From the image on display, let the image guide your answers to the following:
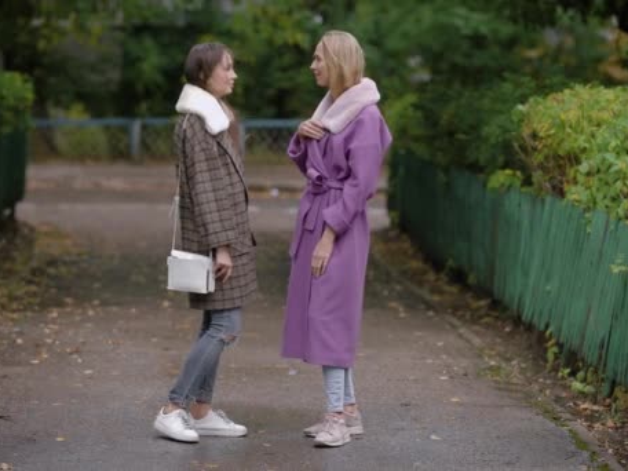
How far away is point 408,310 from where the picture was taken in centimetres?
1346

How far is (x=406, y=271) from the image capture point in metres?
16.6

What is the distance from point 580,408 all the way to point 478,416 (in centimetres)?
73

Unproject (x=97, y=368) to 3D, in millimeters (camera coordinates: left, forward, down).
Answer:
(1306, 10083, 800)

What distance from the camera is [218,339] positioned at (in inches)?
310

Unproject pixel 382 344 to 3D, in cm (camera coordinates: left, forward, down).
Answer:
(-46, 1140, 74)

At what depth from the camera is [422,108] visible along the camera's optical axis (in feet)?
51.5

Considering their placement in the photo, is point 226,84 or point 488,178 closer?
point 226,84

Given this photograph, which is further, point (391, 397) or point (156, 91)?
point (156, 91)

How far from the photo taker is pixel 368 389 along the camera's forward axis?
9518mm

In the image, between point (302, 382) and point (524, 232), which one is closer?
point (302, 382)

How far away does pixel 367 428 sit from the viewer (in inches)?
327

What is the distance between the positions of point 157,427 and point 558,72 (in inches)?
358

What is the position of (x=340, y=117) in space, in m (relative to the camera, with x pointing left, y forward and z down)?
(-0.12, 7.69, -0.54)

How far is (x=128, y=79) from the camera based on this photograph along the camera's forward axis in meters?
33.1

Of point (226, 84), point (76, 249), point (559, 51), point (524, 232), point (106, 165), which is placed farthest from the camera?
point (106, 165)

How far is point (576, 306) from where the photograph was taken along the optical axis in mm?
9919

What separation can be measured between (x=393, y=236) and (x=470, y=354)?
9.24 metres

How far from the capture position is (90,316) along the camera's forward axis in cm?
1267

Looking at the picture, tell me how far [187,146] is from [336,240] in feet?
2.68

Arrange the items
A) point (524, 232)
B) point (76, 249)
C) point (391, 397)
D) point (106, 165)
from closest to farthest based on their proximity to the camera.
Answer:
1. point (391, 397)
2. point (524, 232)
3. point (76, 249)
4. point (106, 165)

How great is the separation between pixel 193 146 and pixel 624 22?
743 cm

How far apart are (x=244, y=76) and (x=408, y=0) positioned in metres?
6.76
